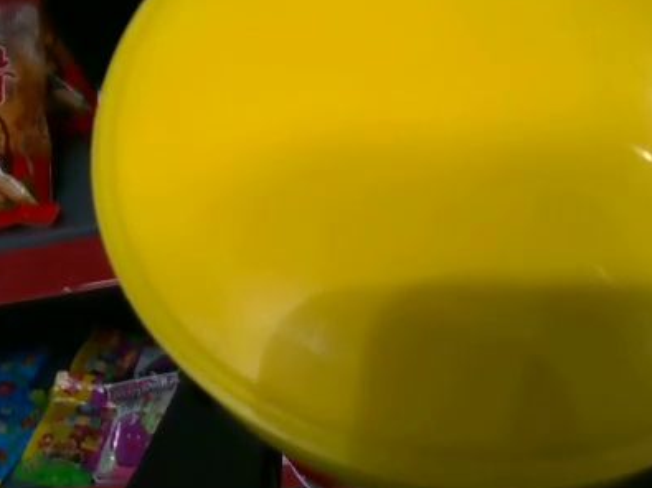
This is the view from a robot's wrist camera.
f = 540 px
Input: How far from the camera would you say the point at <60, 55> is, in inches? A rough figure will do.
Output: 22
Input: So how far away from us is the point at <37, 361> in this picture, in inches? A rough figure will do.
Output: 35
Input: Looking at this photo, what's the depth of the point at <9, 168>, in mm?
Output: 436
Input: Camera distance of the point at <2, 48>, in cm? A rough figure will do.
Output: 47
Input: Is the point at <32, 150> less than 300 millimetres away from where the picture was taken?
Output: No
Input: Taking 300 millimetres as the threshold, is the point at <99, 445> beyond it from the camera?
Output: Yes
